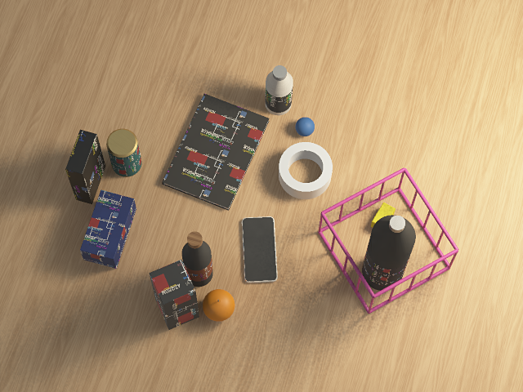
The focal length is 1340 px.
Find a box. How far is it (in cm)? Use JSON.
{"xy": [108, 229], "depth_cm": 280.9}
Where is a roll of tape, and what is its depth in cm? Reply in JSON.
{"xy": [307, 153], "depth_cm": 291.3}
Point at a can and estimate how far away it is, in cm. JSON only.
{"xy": [124, 153], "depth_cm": 281.0}
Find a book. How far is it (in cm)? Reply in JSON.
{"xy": [216, 151], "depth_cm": 292.8}
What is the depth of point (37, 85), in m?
2.997
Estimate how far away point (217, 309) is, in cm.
275.7
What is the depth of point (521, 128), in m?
2.969
